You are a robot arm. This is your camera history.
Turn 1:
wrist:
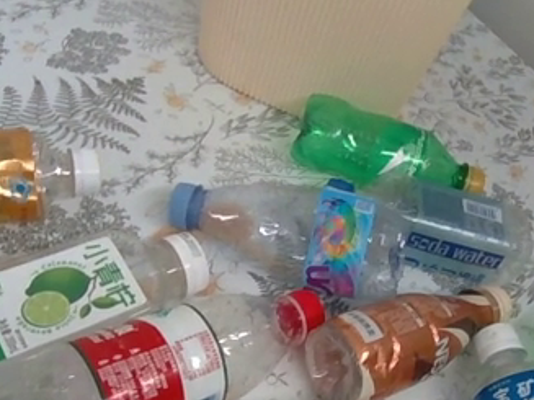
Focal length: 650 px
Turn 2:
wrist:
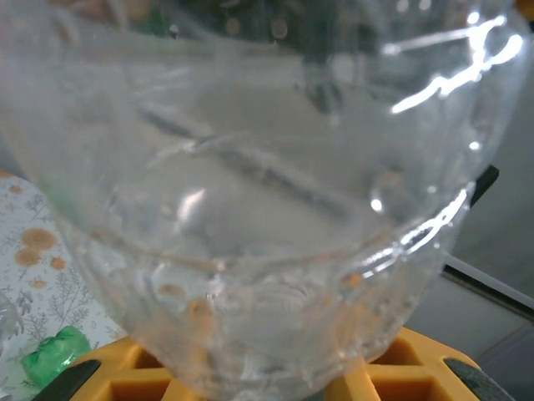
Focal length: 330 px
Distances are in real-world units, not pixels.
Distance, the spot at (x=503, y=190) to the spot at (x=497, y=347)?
About 615 millimeters

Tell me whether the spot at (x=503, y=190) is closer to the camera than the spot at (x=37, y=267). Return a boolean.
False

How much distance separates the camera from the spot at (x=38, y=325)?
About 405 millimeters

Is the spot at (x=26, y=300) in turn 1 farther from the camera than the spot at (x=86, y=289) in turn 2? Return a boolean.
False

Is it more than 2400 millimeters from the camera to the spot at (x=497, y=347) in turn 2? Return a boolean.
False

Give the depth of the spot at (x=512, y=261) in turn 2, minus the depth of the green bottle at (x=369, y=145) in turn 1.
392 millimeters

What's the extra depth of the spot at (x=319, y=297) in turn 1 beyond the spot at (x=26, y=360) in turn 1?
About 67 millimeters

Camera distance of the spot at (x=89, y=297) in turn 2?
About 471 millimeters

